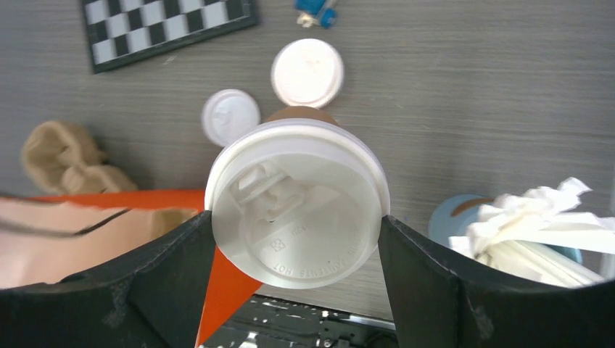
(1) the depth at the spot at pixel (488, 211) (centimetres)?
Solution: Close to 24.0 centimetres.
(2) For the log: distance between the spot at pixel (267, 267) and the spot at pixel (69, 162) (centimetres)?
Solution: My estimate is 56.1 centimetres.
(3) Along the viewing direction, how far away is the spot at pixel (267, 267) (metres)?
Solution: That's 0.156 metres.
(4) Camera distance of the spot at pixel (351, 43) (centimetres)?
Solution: Its depth is about 47.3 centimetres.
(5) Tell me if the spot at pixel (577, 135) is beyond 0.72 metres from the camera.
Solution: No.
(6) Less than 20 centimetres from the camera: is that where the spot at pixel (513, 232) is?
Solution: No.
